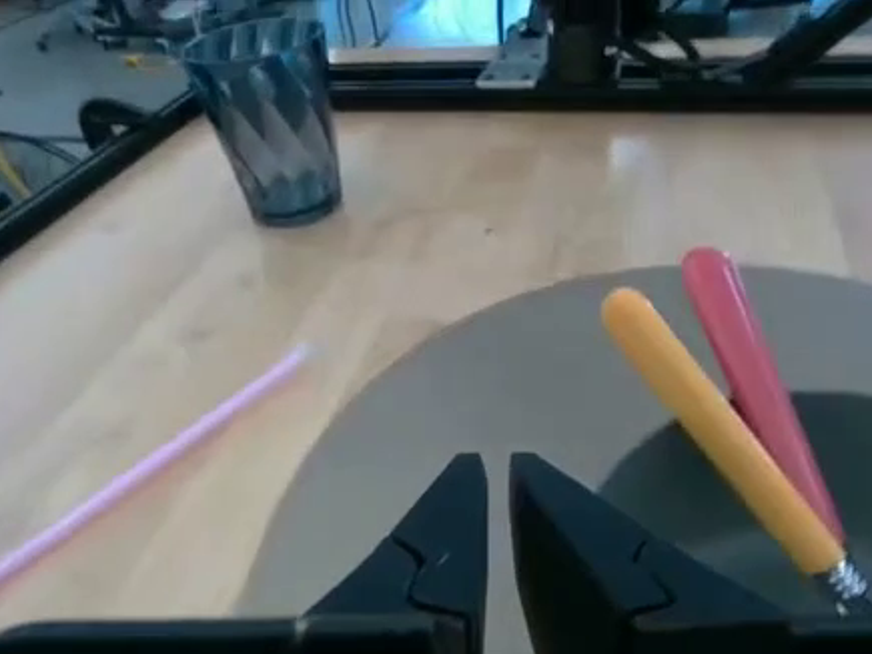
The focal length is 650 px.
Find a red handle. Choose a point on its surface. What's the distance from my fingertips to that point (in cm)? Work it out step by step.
Where the fingertips would meet: at (491, 476), depth ≈ 11.0 cm
Red handle: at (762, 386), depth ≈ 19.1 cm
Forward = object depth - fingertip depth = 19.1 - 11.0 = 8.1 cm
Right of the fingertips ≈ 8.8 cm
Down from the fingertips ≈ -1.2 cm
Straight-line distance = sqrt(forward^2 + right^2 + down^2) = sqrt(8.1^2 + 8.8^2 + (-1.2)^2) = 12.0 cm
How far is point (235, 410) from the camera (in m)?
0.314
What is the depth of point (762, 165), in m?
0.434
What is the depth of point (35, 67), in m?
4.242
